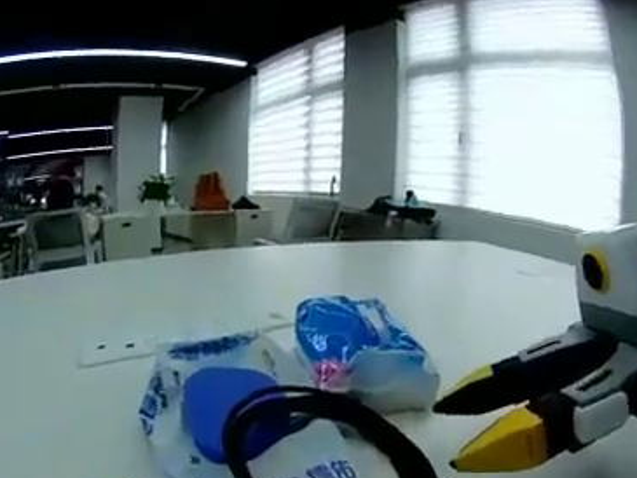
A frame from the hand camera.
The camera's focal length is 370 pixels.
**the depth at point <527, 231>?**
It's roughly 1967 mm from the lens.

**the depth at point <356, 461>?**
It's roughly 210 mm from the lens.

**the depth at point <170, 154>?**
It's roughly 5713 mm from the lens.

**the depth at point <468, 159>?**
It's roughly 2362 mm from the lens.

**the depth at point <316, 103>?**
It's roughly 3620 mm from the lens.

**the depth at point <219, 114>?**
It's roughly 5124 mm from the lens.

